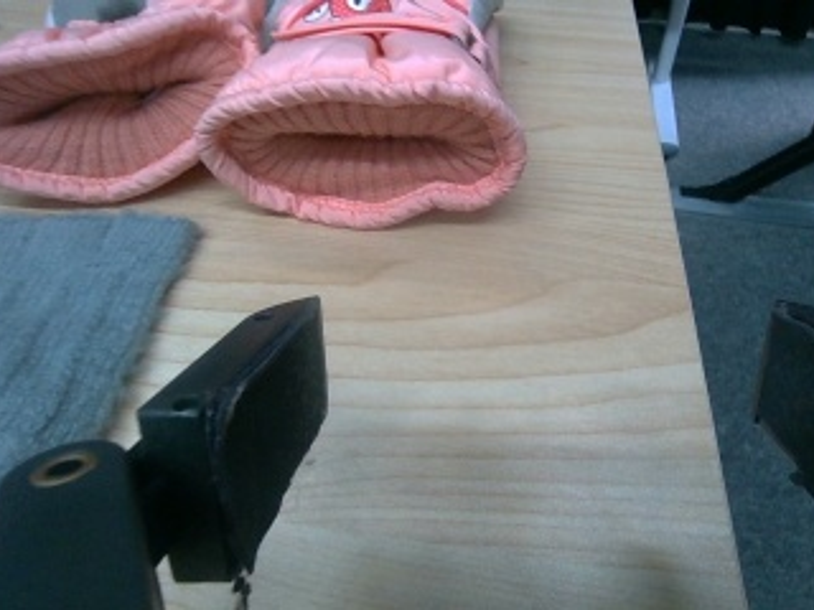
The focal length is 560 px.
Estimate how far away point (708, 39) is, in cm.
184.7
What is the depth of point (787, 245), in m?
1.124
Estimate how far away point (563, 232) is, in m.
0.190
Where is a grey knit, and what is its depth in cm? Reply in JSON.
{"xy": [59, 280], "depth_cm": 15.4}
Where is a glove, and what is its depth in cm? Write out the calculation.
Location: (359, 133)
Edge pixels: (204, 114), (512, 114)
Size in the image = 512 − 204 = 308 px
Real size ≈ 9.0 cm
Depth = focal length × real size ÷ size in the image = 560 × 9.0 ÷ 308 = 16.4 cm
